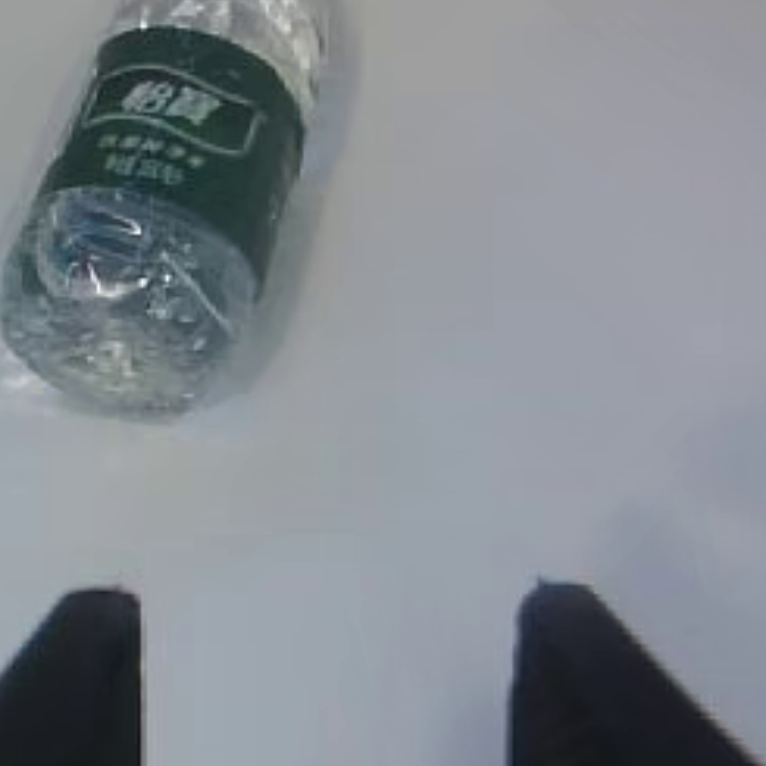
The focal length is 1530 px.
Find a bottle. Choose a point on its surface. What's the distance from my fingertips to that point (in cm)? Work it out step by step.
Where the fingertips would meet: at (324, 697), depth: about 12.0 cm
Bottle: at (145, 248), depth: about 36.1 cm
Forward = object depth - fingertip depth = 36.1 - 12.0 = 24.1 cm
Right of the fingertips: about -3.8 cm
Down from the fingertips: about -4.2 cm
Straight-line distance = sqrt(forward^2 + right^2 + down^2) = sqrt(24.1^2 + (-3.8)^2 + (-4.2)^2) = 24.8 cm
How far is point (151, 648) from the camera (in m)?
0.363
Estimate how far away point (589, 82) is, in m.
0.444
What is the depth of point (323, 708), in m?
0.350
